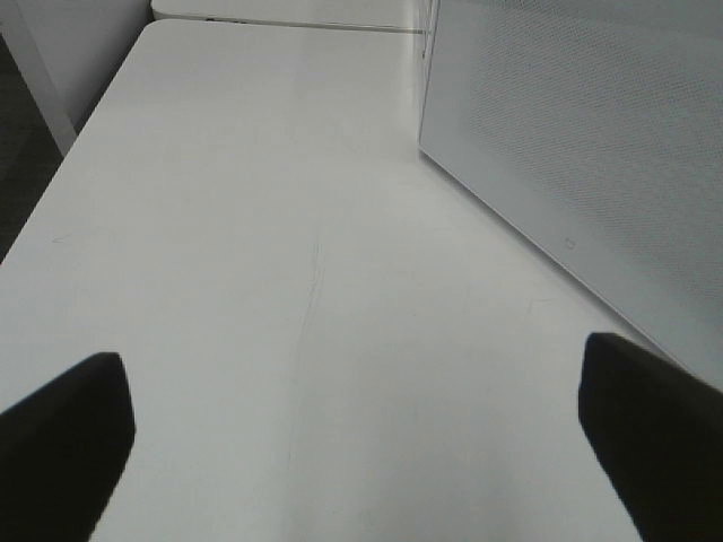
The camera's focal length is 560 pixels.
[request] How far does the camera sit from the spot at (59, 80)? Roughly is fine.
[reply] around 29 in
[request] Report the depth value at the spot at (667, 90). Roughly is fine.
[reply] around 12 in
[request] Camera-wise, the spot at (216, 256) or the spot at (542, 69), which is closer?
[reply] the spot at (542, 69)
[request] how much deeper in the frame is the spot at (180, 201) than the spot at (655, 332)
Roughly is fine.
[reply] around 5 in
[request] Distance from camera to the spot at (582, 445): does it exceed 20 in?
[reply] nope
[request] How far off is the spot at (667, 90) from the spot at (216, 256)? Roughly is fine.
[reply] around 14 in
[request] Can you measure the spot at (59, 80) to the spot at (542, 69)? Roughly is fine.
[reply] around 24 in
